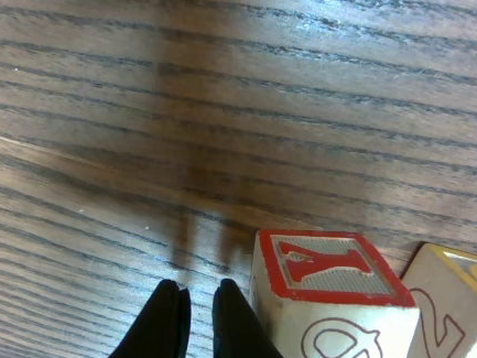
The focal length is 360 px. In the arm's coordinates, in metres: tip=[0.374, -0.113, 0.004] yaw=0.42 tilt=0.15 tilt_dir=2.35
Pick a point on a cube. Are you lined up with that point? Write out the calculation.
Cube: pixel (333, 303)
Spot straight below the gripper: (187, 275)
Offset right in the image ≈ 0.031 m
Offset up in the image ≈ 0.016 m (as if seen from straight overhead; perspective puts the point's pixel below the landing spot)
Image right, in the arm's axes = (cos(yaw), sin(yaw)) = (cos(0.42), sin(0.42)) = (0.913, 0.408)
Image up, in the arm's axes = (-sin(yaw), cos(yaw)) = (-0.408, 0.913)
Move = offset right × image right + offset up × image up = 0.031 × (0.913, 0.408) + 0.016 × (-0.408, 0.913) = (0.022, 0.027) m
Target = tip + move = (0.374, -0.113) + (0.022, 0.027) = (0.396, -0.086) m
Distance to move = √(0.022² + 0.027²) = 0.035 m
Lined up (within 0.02 m)? 0.035 ≥ 0.02, so no
